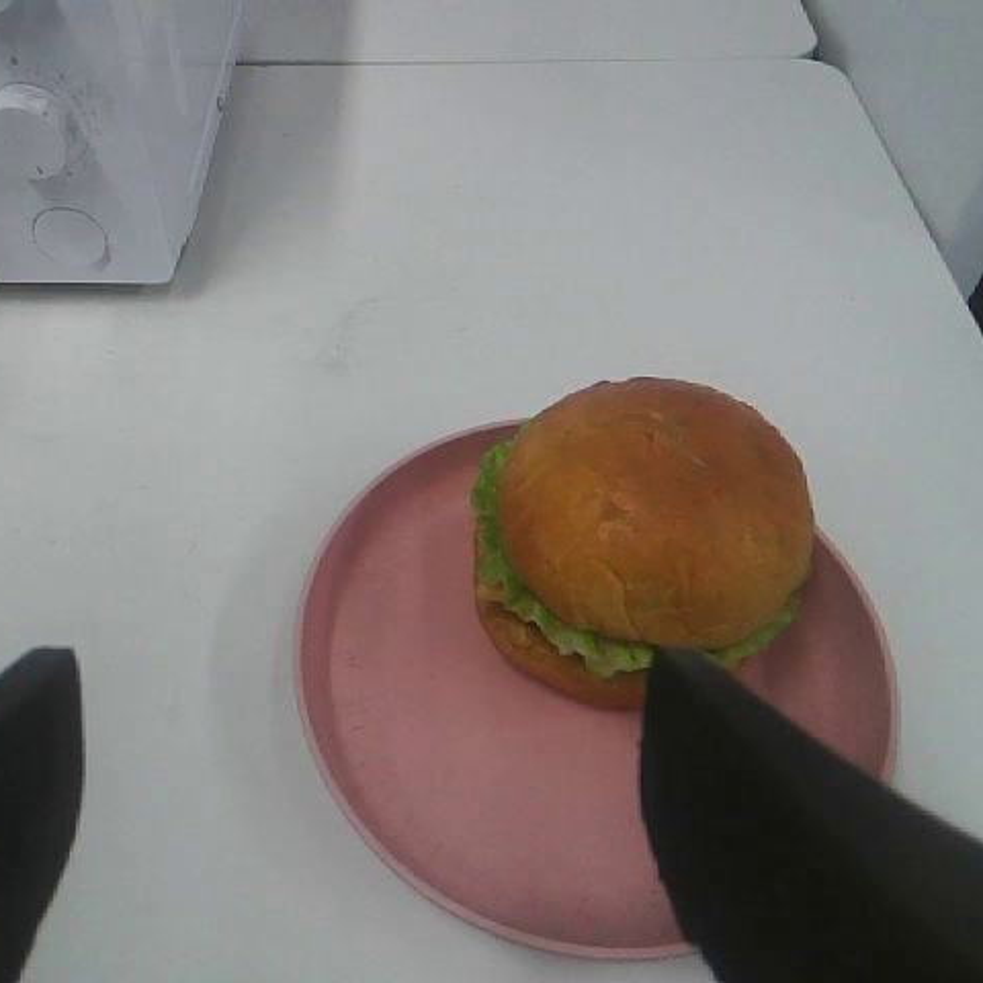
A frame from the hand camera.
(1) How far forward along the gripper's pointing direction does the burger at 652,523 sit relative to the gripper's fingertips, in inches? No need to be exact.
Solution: Around 7 inches to go.
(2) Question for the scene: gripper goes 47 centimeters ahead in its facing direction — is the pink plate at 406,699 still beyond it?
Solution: no
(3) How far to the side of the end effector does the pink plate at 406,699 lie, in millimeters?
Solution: Approximately 20 millimeters to the right.
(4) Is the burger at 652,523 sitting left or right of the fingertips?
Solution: The answer is right.
